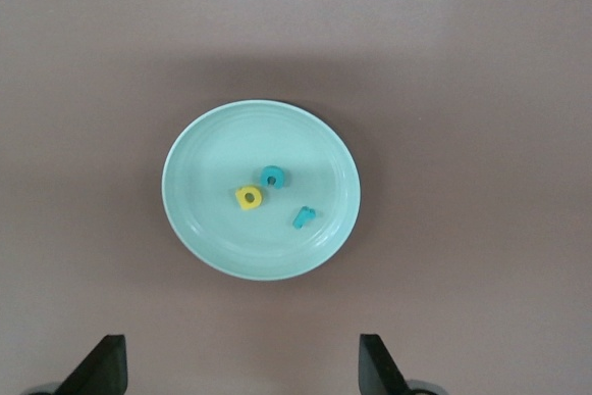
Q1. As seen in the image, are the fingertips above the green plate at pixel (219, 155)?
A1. no

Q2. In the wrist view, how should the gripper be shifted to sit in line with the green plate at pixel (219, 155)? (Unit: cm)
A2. left by 4.0 cm / up by 7.9 cm

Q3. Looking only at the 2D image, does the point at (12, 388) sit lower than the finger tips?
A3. yes

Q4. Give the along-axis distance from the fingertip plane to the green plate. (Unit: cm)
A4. 24.0 cm

